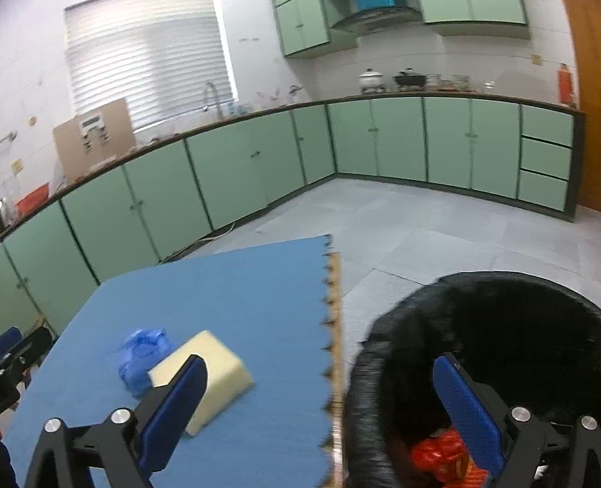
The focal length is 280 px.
<question>What distance is the point at 137,244 from the camera at? Reply in plain English.</question>
<answer>5.1 ft, roughly.</answer>
<question>Is the point at 185,141 more in the foreground than the point at 82,280?</question>
<answer>No</answer>
<question>What's the z-distance of the point at 543,186 from the camera? Reply in plain English.</question>
<answer>I'd say 4.4 ft.</answer>
<question>nearer the camera? the point at 291,266 or the point at 423,164
Reply in plain English.</question>
<answer>Going with the point at 291,266.</answer>
<question>distance camera the point at 414,191
Reply in plain English.</question>
<answer>It's about 6.8 ft away.</answer>
